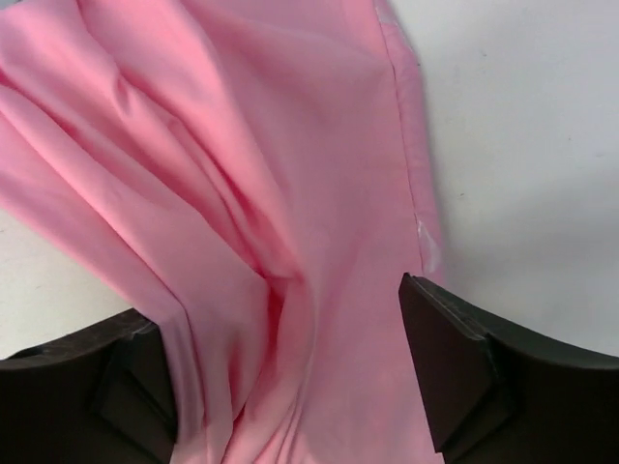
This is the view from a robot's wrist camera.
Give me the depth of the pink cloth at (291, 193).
23.1cm
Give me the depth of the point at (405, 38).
27.8cm
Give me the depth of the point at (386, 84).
26.7cm
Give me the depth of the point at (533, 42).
25.2cm
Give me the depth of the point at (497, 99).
26.1cm
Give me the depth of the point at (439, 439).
10.8cm
